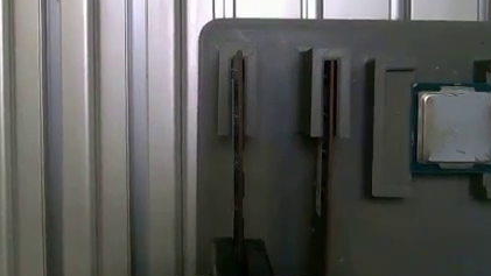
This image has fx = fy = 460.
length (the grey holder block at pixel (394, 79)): 55 mm
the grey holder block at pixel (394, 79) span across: 15 mm
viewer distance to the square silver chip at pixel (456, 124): 185 mm
